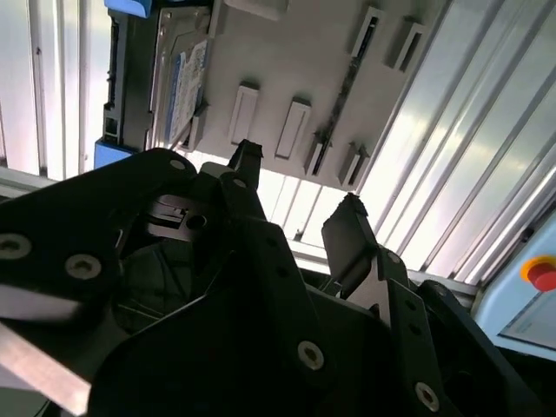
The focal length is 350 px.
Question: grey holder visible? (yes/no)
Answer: Yes.

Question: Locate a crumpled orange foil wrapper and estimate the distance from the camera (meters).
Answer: Not in this picture.

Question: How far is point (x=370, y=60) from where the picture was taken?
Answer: 0.287 m.

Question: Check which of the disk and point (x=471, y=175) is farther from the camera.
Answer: Point (x=471, y=175).

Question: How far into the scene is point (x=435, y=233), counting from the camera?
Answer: 0.387 m.

